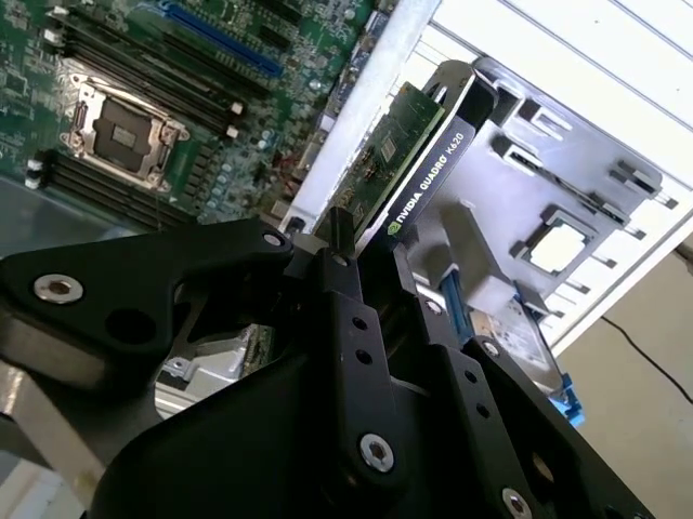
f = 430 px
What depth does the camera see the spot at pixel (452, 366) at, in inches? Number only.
3.6
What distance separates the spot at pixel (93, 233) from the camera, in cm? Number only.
40.0
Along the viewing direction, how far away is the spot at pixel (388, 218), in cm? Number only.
13.1
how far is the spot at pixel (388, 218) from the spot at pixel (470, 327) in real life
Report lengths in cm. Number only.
24.8
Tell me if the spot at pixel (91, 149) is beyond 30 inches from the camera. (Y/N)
N
